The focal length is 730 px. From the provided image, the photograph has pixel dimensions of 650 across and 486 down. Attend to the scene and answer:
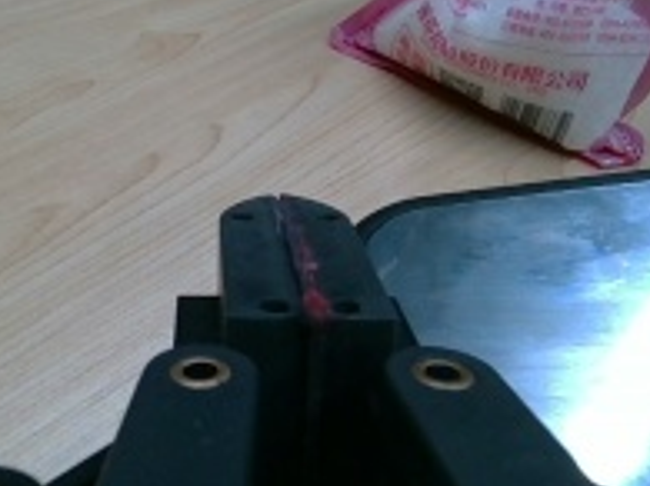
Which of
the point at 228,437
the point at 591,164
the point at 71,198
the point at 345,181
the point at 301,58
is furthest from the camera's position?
the point at 301,58

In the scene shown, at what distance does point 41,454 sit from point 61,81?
17.8 centimetres

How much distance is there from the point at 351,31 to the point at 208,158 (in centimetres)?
12.2

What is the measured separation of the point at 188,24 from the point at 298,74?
66mm

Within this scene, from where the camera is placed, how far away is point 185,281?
0.764 ft

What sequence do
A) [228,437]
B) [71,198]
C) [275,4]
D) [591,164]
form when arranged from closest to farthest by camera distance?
[228,437], [71,198], [591,164], [275,4]

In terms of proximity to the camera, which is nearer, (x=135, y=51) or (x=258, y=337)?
(x=258, y=337)

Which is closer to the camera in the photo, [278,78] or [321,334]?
[321,334]

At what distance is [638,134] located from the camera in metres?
0.333

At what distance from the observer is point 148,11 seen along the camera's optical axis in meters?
0.355

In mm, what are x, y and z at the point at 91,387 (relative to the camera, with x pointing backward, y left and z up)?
(-198, 66, -41)

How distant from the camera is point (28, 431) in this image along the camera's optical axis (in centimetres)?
18.4

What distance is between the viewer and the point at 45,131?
0.896ft

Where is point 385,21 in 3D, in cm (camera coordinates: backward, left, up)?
(-34.2, -2.7, 10.3)

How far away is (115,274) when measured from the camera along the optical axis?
22.8 centimetres

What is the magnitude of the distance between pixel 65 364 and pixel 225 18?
22.4cm

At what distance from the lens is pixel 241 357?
7.3 cm

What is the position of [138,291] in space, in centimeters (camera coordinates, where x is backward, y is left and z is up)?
(-22.6, 6.0, -1.6)

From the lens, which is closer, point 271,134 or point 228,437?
point 228,437

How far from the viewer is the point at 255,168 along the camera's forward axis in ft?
0.922

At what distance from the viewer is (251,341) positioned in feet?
0.260

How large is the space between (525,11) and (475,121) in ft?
0.195
